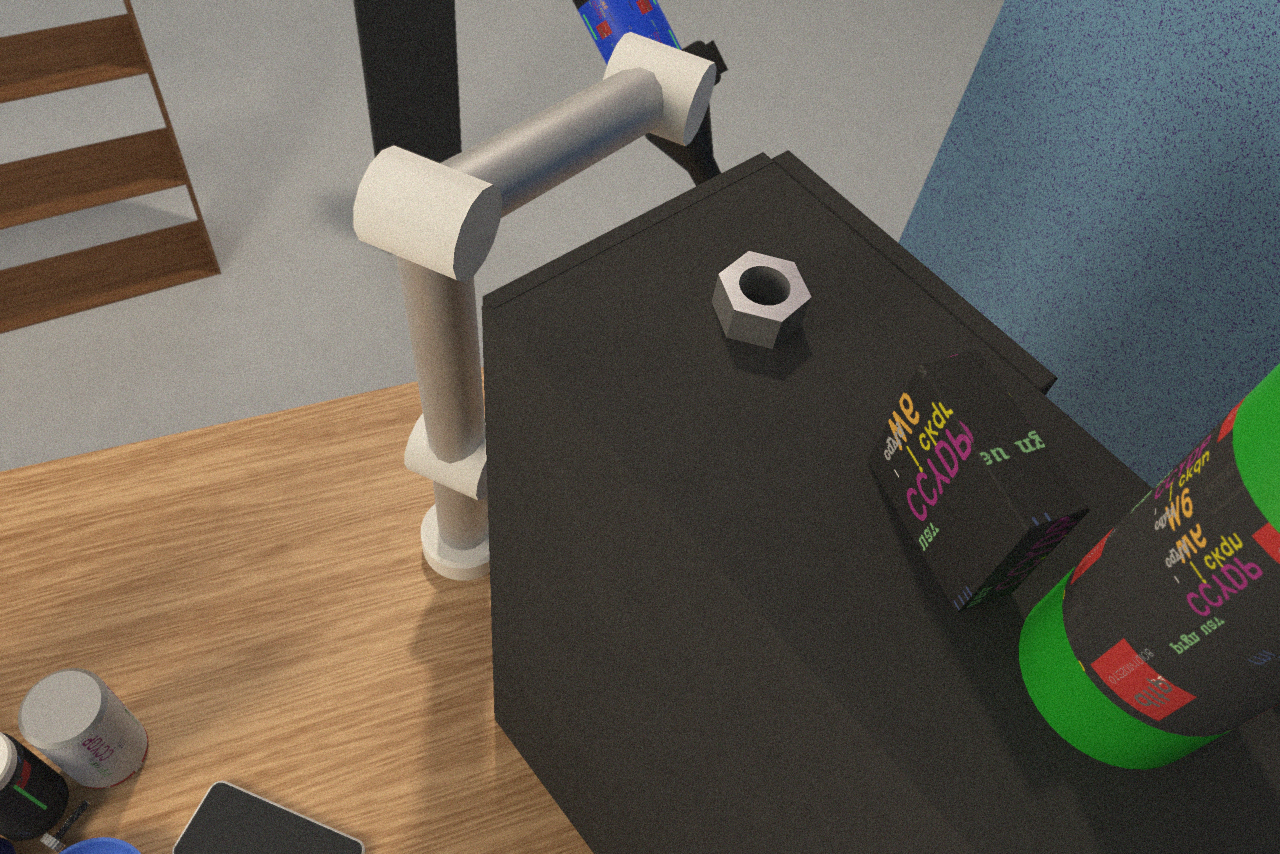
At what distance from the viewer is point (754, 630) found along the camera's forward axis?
0.427 m

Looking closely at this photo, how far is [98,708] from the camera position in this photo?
32.55 inches

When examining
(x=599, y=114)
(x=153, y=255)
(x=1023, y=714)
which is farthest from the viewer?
(x=153, y=255)

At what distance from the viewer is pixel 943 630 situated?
16.54 inches

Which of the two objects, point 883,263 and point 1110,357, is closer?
point 883,263

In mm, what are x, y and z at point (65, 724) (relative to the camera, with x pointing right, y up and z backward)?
(-449, -233, -817)

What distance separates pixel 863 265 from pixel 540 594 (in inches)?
11.09

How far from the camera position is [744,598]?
420 mm

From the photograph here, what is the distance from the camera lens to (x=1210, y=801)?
1.287ft

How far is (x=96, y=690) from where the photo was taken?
0.834 m

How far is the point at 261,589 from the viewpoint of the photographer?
3.361ft

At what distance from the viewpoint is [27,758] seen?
2.697ft

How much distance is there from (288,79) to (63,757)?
2.200 m

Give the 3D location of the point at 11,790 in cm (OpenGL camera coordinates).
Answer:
(-48.2, -27.9, -80.2)

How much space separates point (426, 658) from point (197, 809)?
0.230 m

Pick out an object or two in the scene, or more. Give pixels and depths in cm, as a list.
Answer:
- nut (766, 284): 50.3 cm

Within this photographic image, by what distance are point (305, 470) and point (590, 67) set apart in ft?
6.539

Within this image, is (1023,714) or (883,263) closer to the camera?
(1023,714)
